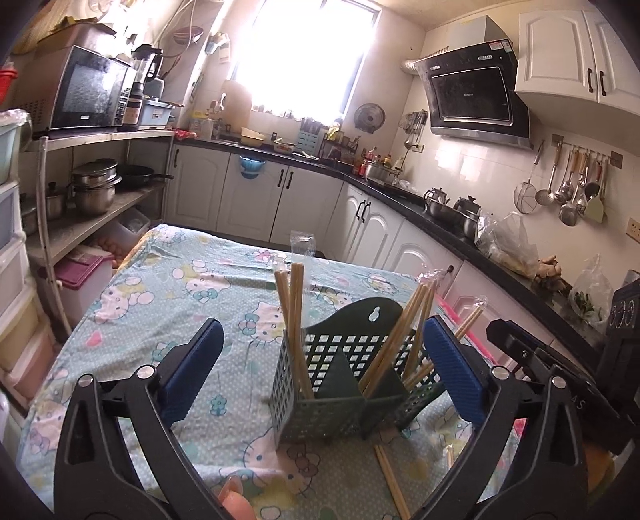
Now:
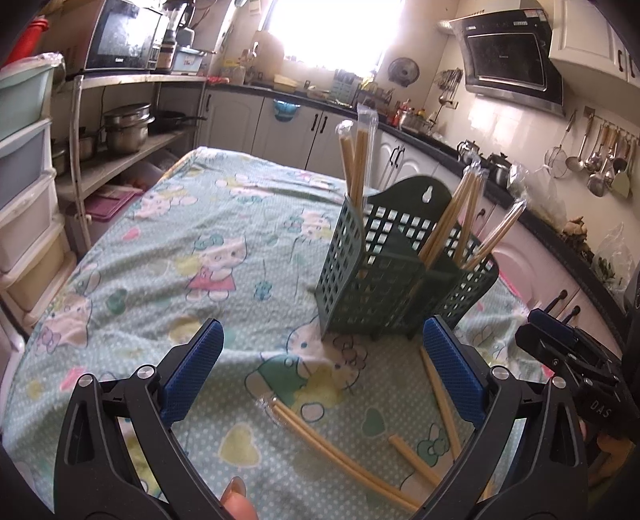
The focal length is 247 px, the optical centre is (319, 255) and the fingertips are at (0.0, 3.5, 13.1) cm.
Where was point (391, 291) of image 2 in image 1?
[335, 417]
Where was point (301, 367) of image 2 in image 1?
[256, 479]
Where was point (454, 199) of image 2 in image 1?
[405, 311]
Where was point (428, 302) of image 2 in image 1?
[376, 415]
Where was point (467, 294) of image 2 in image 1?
[419, 400]
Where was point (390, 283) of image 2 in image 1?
[331, 414]
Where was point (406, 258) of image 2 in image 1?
[343, 398]
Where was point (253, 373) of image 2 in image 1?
[215, 487]
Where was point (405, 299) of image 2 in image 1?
[351, 419]
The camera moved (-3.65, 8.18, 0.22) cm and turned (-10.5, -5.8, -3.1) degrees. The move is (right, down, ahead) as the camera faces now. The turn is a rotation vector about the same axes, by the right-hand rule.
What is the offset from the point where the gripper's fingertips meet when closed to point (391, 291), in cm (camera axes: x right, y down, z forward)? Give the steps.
Same point in image 1: (335, 417)
Lens distortion: too large to triangulate
Depth by eye ~ 21.0 cm
Right of the camera ~ 6.4 cm
Down from the camera ~ 3.2 cm
From the fingertips = (right, down, depth) - fingertips = (6.4, 3.2, 21.0) - (0.0, 3.5, 13.1) = (6.4, -0.3, 7.9) cm
Would the fingertips close on that exact spot? no
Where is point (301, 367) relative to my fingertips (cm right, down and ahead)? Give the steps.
Same point in image 1: (256, 479)
Lens distortion: too large to triangulate
Depth by eye ~ 19.1 cm
Right of the camera ~ -1.5 cm
Down from the camera ~ 9.3 cm
From the fingertips = (right, down, depth) - fingertips = (-1.5, 9.3, 19.1) - (0.0, 3.5, 13.1) = (-1.5, 5.8, 6.0) cm
Would the fingertips close on that exact spot? no
